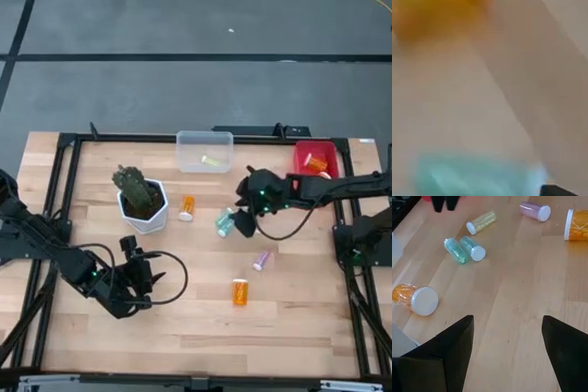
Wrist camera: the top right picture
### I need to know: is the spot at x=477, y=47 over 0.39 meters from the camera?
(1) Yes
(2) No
2

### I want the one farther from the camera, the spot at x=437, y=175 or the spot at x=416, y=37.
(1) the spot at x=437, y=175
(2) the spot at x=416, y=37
2

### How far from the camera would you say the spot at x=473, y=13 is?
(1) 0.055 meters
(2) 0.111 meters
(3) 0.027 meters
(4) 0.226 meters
4

